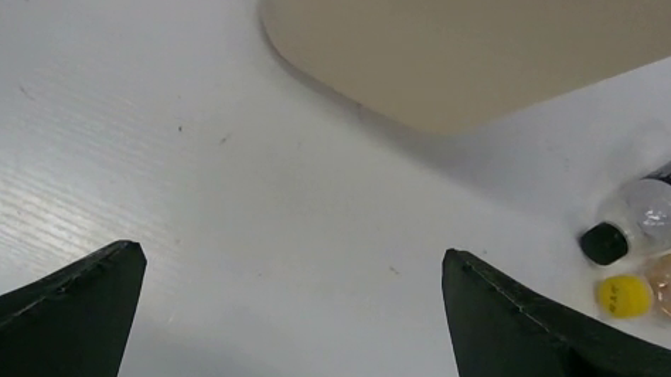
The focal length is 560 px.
How far ahead, along the approach direction, is the bottle at pixel (x=658, y=209) from the gripper fingers? Reply in plain English.
Something like 177 millimeters.
Gripper needs to go left or right to reach the bottle at pixel (x=658, y=209)? Reply in plain English.
Confirmed: right.
